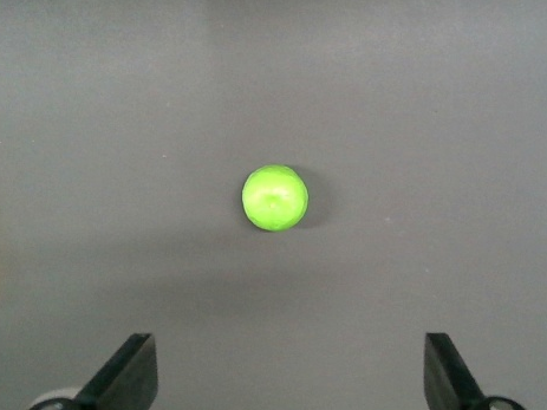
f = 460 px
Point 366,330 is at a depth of 61.7 centimeters.
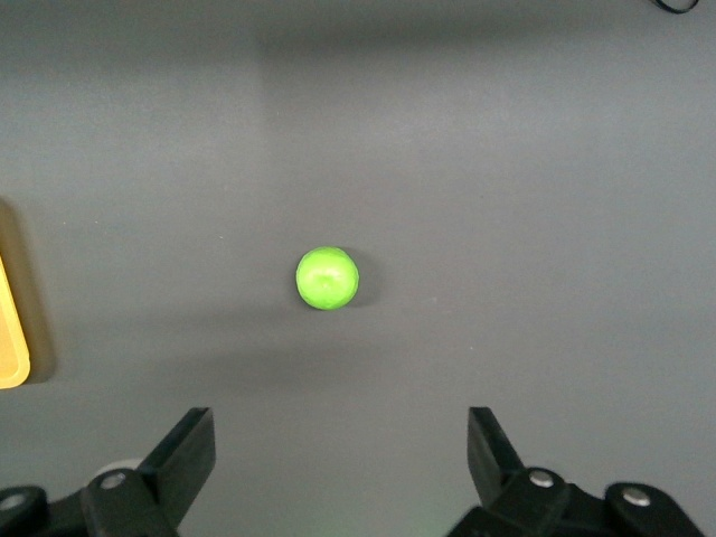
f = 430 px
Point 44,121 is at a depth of 54.1 centimeters.
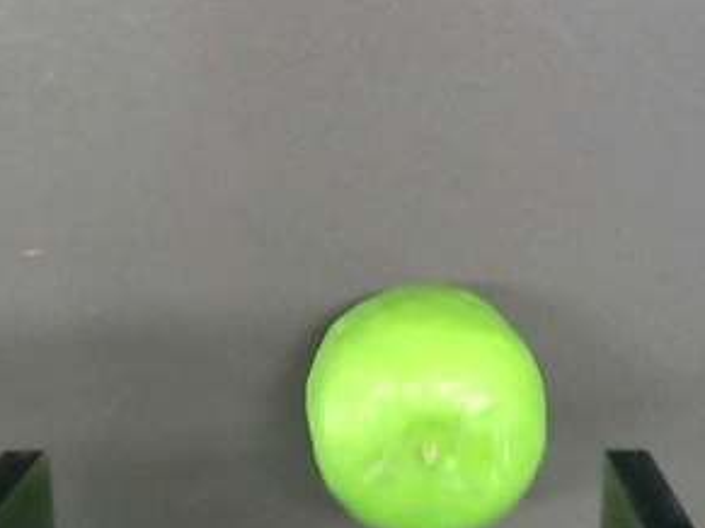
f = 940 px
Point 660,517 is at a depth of 13.0 centimeters.
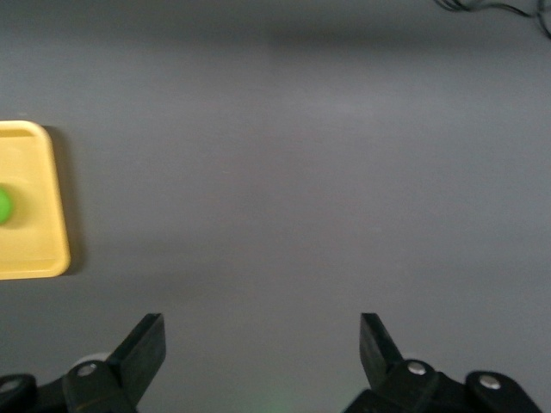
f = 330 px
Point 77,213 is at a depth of 58.5 centimeters.
